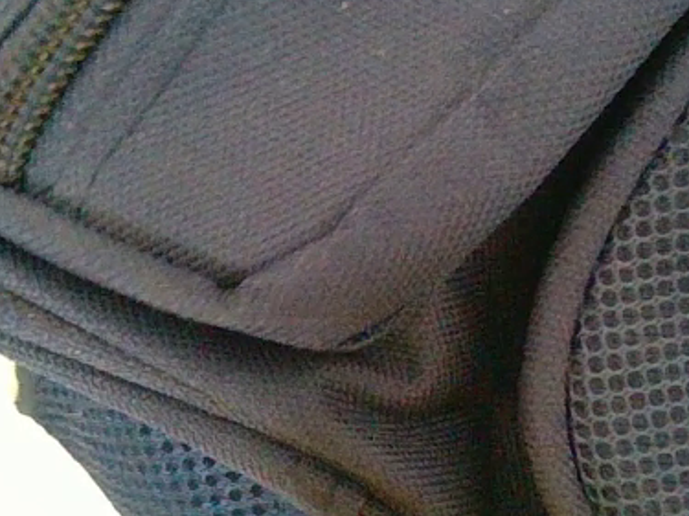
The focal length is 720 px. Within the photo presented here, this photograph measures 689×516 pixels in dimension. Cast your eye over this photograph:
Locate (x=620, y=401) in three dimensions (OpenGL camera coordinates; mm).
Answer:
(31, -16, -76)

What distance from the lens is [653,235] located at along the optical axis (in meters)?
0.08

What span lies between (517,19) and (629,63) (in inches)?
0.51

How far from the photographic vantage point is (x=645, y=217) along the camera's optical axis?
76 mm

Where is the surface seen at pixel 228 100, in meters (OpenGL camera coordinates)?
(-0.012, 0.017, -0.081)

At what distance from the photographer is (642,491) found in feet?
0.24

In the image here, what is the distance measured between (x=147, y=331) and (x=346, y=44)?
3.8cm

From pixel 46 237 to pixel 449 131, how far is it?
4.4 centimetres

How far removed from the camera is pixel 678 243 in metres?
0.08

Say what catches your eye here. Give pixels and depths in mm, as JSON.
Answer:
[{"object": "backpack", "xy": [381, 59], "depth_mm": 79}]

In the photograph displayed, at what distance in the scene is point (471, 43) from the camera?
77 mm

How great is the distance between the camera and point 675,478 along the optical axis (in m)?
0.07

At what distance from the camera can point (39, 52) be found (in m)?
0.08

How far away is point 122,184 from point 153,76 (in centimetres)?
1.2

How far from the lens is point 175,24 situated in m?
0.08
